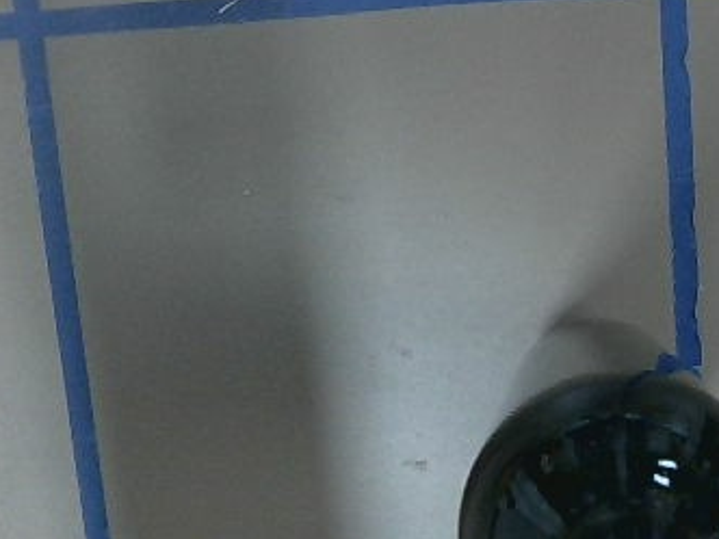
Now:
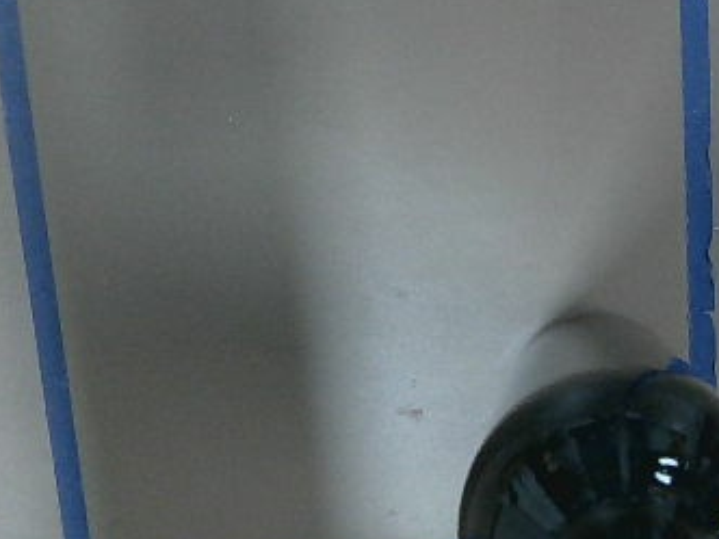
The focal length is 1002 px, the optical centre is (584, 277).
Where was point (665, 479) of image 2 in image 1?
moved
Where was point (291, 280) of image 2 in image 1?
[303, 340]
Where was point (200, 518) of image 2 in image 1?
out of view
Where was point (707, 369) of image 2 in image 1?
hidden
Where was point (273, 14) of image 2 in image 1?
[286, 94]
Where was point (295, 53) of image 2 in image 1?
[306, 130]
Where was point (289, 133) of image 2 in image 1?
[300, 203]
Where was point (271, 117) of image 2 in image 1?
[284, 190]
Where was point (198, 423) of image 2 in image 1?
[216, 474]
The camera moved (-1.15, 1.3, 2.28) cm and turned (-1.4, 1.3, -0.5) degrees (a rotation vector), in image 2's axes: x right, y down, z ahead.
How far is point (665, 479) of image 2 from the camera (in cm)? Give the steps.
In image 1: it moved, so can't triangulate
Depth by eye ≈ 20.9 cm
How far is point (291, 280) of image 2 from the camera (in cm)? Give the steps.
In image 1: (303, 340)
Lens distortion: small
Without the rotation = (303, 340) rotated by (1.4, -1.3, 0.5) degrees = (278, 313)
Shift in y = 313 - 280 = 33 px
Pixels from centre = 313 - 277 = 36 px
Depth = (focal length · move down - pixels from centre · move ahead) / shift = (1002 · 1.3 - 36 · 2.28) / 33 = (1302.6 - 82.08) / 33 = 1220.52 / 33 = 37.0 cm
